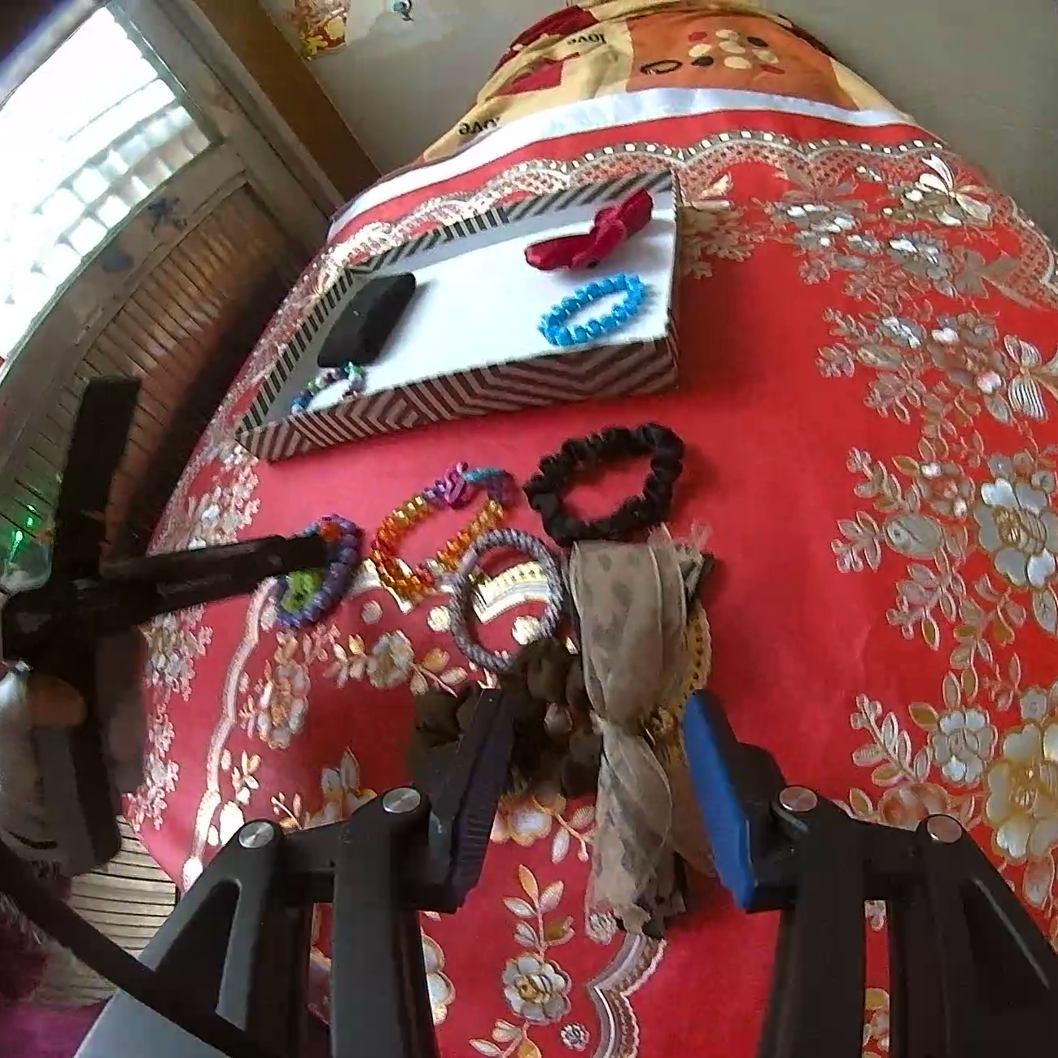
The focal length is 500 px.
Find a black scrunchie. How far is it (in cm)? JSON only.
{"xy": [609, 446], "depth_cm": 22.0}
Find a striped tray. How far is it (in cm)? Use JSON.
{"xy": [555, 376], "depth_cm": 23.1}
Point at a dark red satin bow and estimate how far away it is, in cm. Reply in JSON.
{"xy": [618, 222], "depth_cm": 27.5}
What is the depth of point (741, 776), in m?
0.087
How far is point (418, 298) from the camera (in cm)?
37.0
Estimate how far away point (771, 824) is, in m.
0.075
